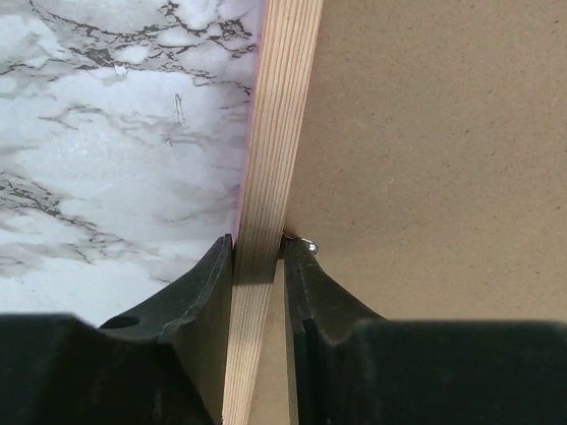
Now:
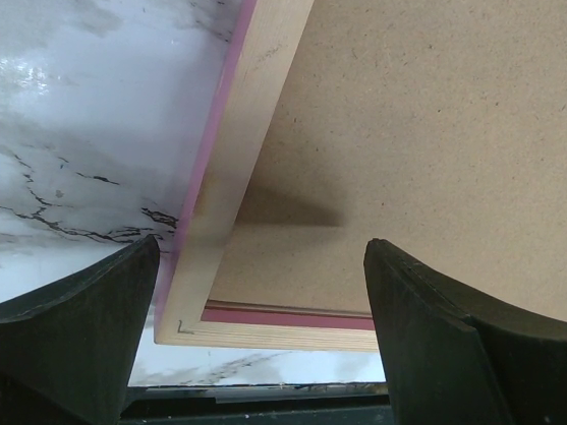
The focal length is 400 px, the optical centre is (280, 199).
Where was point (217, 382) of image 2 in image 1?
out of view
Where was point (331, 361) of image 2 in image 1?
out of view
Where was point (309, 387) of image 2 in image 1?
out of view
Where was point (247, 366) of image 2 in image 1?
out of view
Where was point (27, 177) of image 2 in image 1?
out of view
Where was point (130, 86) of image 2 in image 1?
out of view
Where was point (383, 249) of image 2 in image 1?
on the gripper
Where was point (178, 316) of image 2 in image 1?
out of view
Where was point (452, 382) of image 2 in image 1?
on the gripper
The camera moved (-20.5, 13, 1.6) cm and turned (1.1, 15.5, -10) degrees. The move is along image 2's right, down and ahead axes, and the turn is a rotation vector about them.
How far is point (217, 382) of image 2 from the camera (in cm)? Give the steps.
In image 1: out of view, so can't triangulate
Depth by eye: about 21.3 cm
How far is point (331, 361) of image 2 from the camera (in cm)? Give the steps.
In image 1: out of view, so can't triangulate
Depth by eye: about 22.8 cm
